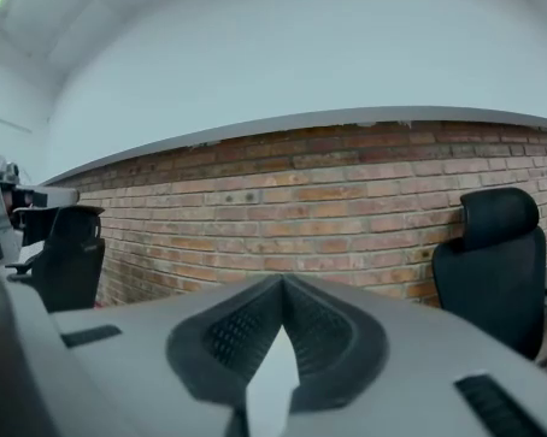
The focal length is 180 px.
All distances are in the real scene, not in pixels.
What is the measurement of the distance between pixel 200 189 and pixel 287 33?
0.74 meters

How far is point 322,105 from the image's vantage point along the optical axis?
46.0 centimetres

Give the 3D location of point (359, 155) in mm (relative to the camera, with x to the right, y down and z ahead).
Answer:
(302, -211, 566)

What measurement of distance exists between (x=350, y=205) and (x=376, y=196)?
0.315 ft

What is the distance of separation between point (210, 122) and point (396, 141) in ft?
2.21

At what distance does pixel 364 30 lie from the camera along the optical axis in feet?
1.33

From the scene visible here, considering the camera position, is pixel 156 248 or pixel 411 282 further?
pixel 156 248

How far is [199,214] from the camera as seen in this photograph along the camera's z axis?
2.374 feet

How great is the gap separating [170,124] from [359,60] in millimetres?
742

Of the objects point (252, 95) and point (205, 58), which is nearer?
point (252, 95)

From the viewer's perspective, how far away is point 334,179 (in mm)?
590

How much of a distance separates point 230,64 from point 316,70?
0.34 m

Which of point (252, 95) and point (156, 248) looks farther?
point (156, 248)

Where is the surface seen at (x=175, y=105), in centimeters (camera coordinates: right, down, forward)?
(-41.0, -44.4, 59.7)

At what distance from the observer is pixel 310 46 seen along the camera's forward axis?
0.46 metres

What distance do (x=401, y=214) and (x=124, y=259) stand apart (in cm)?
130.4

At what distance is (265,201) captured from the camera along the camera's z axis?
2.139 feet

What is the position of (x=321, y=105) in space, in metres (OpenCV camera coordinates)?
(0.143, -0.334, 0.461)

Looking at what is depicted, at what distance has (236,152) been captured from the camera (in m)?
0.68

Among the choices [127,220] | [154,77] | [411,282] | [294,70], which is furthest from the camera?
[127,220]

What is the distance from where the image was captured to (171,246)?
76.2 centimetres

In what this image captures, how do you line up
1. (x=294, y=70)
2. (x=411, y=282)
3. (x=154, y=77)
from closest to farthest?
1. (x=294, y=70)
2. (x=411, y=282)
3. (x=154, y=77)

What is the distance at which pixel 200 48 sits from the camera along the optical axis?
0.58 meters
